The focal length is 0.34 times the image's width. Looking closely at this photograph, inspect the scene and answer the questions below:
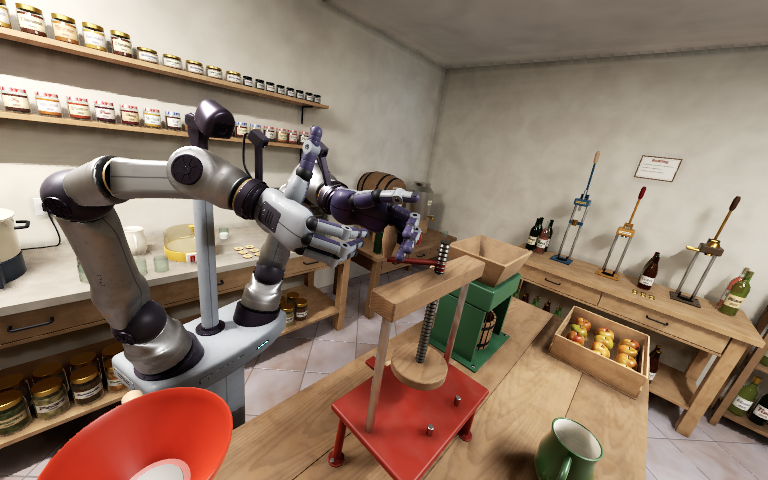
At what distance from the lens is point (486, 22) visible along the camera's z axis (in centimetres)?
197.3

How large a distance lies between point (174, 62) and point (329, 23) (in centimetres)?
114.6

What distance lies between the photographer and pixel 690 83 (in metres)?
1.972

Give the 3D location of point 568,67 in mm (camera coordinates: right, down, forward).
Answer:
(1572, -1470, 2425)

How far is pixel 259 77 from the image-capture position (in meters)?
1.868

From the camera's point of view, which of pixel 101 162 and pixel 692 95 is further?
pixel 692 95

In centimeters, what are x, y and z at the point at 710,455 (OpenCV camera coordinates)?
(198.8, 131.2, 173.3)

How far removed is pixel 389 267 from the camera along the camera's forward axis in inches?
100.33

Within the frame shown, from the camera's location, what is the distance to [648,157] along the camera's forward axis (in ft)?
7.085

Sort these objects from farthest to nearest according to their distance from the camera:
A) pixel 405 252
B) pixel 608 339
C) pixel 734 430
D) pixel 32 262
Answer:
pixel 734 430 → pixel 32 262 → pixel 608 339 → pixel 405 252

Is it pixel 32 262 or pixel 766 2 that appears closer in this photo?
pixel 32 262

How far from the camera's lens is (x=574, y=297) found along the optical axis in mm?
2165

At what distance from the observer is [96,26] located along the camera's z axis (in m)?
1.245

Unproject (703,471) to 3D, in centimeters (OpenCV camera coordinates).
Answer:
(182.7, 132.4, 162.7)

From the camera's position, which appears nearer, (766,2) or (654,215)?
(766,2)

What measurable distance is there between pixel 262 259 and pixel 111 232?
464mm

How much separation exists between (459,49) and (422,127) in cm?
82.6

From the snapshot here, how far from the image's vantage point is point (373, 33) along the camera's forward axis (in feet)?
7.795

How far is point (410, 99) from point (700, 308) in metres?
2.824

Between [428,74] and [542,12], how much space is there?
1401 mm

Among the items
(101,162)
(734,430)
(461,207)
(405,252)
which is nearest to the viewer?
(405,252)

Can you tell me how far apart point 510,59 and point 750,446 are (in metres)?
3.310

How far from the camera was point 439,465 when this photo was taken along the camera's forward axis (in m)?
0.622
